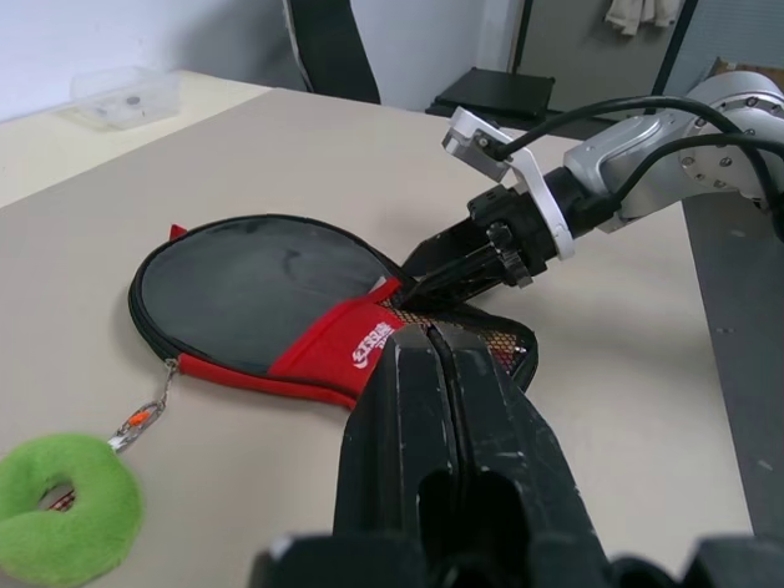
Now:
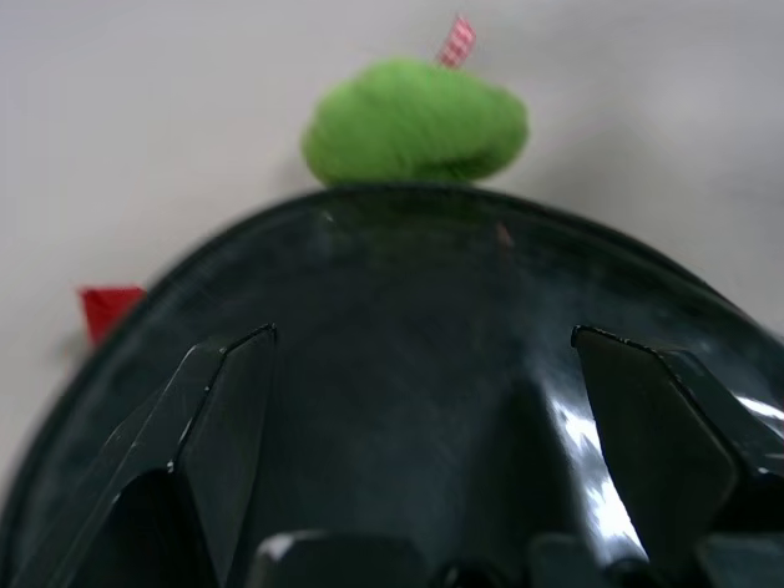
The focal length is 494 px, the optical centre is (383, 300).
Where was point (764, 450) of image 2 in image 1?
on the gripper
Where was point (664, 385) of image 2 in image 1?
on the gripper
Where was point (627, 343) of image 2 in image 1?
on the gripper
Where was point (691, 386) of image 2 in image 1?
on the gripper
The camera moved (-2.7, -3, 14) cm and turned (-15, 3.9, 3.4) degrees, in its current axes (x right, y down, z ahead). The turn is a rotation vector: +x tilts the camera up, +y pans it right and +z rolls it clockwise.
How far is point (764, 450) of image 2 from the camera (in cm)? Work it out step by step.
Same point in image 1: it moves with the camera, so can't triangulate
Estimated depth: about 6.0 cm
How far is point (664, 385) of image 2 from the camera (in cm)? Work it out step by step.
Same point in image 1: it moves with the camera, so can't triangulate
Estimated depth: about 7.4 cm
